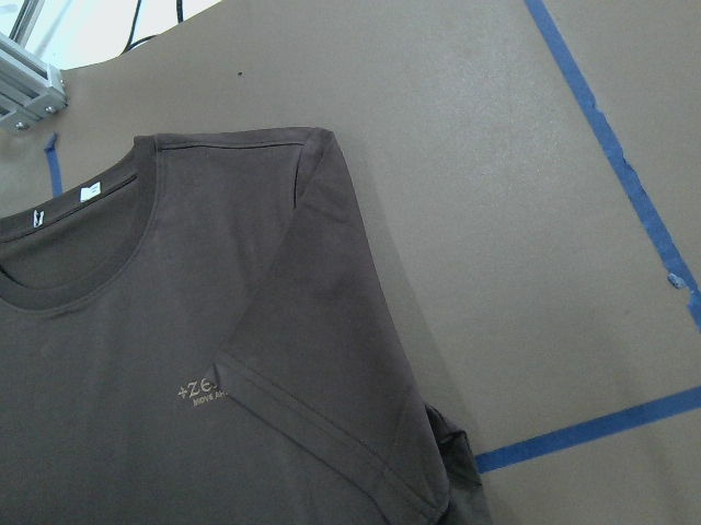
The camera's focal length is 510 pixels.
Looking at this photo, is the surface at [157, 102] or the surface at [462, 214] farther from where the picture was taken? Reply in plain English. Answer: Given the surface at [157, 102] and the surface at [462, 214], the farther one from the lens is the surface at [157, 102].
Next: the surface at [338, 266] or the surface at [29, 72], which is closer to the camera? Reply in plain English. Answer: Weighing the surface at [338, 266] against the surface at [29, 72] for camera distance, the nearer is the surface at [338, 266].
